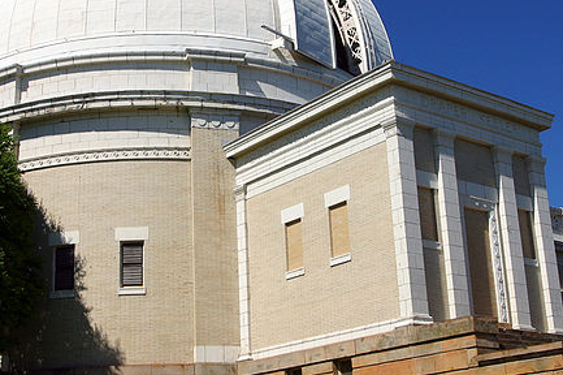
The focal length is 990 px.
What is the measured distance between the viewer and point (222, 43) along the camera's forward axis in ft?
108

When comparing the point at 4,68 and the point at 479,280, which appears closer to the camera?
the point at 479,280

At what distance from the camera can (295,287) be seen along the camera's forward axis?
27200 millimetres

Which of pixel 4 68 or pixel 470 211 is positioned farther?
pixel 4 68

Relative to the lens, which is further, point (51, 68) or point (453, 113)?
point (51, 68)

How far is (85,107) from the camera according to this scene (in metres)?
30.1

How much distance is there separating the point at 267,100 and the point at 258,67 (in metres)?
1.64

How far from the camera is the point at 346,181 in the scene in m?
26.0

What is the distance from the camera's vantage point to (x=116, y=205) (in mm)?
29530

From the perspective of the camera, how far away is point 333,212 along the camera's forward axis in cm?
2642

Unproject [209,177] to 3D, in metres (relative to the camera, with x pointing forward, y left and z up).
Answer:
(30.05, 2.19, 0.30)

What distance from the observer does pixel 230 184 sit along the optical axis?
30.3 m

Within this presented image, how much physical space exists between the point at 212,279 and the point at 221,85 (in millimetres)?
6422

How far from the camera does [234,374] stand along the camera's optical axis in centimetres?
2837

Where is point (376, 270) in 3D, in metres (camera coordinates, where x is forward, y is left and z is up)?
(24.54, -2.34, -2.03)

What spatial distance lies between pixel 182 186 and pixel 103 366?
5.78 metres

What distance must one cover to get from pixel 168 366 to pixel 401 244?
27.3 ft

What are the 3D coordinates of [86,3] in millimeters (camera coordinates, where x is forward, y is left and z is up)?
(33682, 6747, 6363)

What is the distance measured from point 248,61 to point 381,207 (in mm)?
9653

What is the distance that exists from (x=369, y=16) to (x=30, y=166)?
1525cm

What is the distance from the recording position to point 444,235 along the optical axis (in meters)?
24.8
